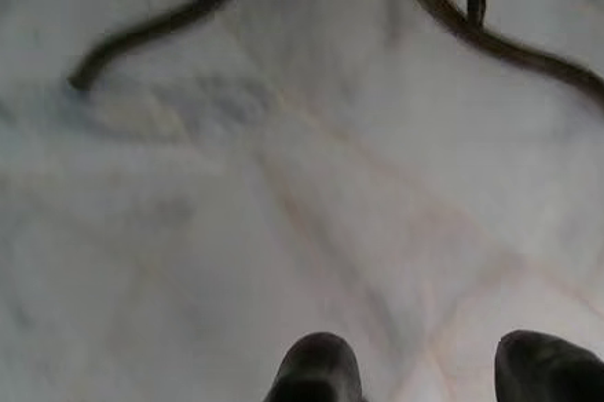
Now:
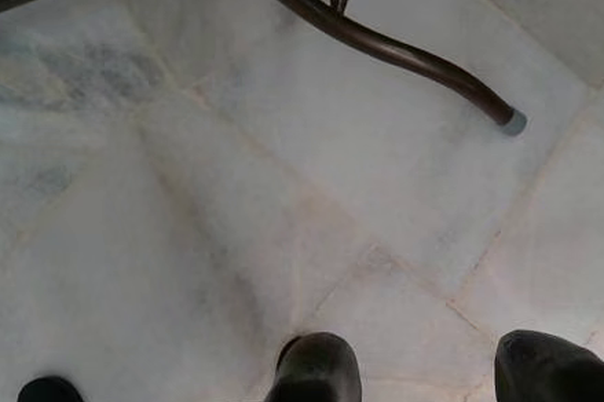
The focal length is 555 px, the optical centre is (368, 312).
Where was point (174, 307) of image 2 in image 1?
[307, 327]
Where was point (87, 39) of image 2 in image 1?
[197, 69]
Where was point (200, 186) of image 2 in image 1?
[322, 205]
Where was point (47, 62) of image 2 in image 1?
[159, 95]
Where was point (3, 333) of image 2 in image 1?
[138, 368]
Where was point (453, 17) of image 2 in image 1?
[554, 21]
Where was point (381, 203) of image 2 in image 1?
[502, 207]
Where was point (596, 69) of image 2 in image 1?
out of view
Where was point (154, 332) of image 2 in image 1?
hidden
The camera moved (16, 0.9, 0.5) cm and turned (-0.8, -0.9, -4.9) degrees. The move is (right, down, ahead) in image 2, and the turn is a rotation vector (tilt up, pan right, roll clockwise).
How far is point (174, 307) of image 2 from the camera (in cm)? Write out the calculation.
Same point in image 1: (307, 327)
Lens distortion: small
Corrected for the turn = (307, 327) rotated by (0.8, 0.9, 4.9) degrees = (315, 314)
Disparity in x = 315 - 174 = 141 px
Pixels from centre = 315 - 368 = -53 px
Depth = (focal length * move right - pixels from centre * move ahead) / disparity = (555 * 16 - (-53) * 0.5) / 141 = (8880 - (-26.5)) / 141 = 8906.5 / 141 = 63.2 cm
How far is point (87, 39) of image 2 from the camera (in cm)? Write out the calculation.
Same point in image 1: (197, 69)
Lens distortion: small
Corrected for the turn = (197, 69) rotated by (0.8, 0.9, 4.9) degrees = (227, 47)
Disparity in x = 227 - 87 = 140 px
Pixels from centre = 227 - 368 = -141 px
Depth = (focal length * move right - pixels from centre * move ahead) / disparity = (555 * 16 - (-141) * 0.5) / 140 = (8880 - (-70.5)) / 140 = 8950.5 / 140 = 63.9 cm
